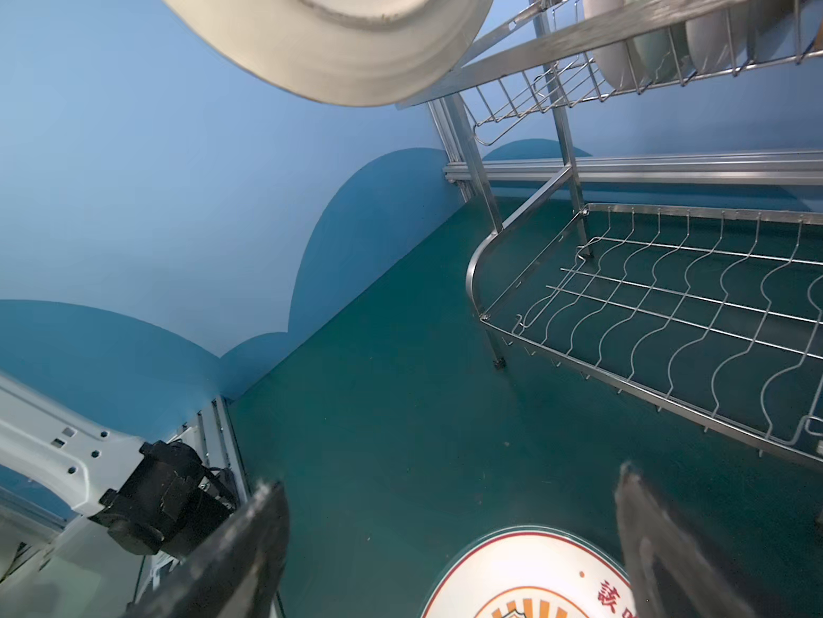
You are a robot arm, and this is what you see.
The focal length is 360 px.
1. By how much should the gripper move forward to bring its tips level with the orange-sunburst white plate at x=531, y=582? (in cm) Leave out the unit.
10.4
2. Figure out whether the orange-sunburst white plate at x=531, y=582 lies left or right of the hand.
right
3. From what the wrist cam shows, up or down to be dead-on the orange-sunburst white plate at x=531, y=582?
down
